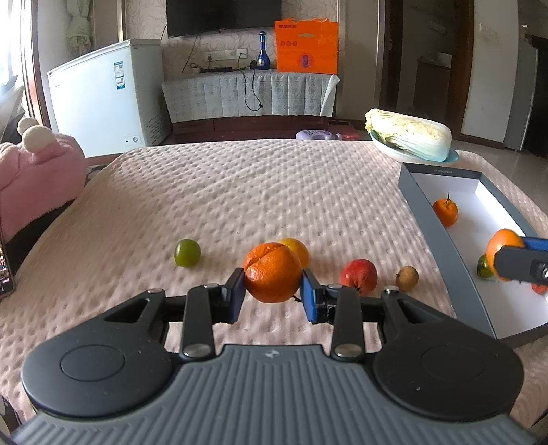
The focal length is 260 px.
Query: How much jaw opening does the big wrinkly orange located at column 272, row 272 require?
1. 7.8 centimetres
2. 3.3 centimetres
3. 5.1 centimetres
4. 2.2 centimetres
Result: 2.
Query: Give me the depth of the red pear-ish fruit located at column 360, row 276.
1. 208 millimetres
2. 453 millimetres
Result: 1.
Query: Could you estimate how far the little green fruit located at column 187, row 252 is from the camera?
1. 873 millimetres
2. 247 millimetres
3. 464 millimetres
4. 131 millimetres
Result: 2.
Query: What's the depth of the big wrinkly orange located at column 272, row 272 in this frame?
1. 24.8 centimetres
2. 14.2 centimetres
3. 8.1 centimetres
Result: 2.
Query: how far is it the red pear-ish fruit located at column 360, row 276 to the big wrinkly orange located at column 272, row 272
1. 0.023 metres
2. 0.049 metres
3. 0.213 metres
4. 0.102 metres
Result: 4.
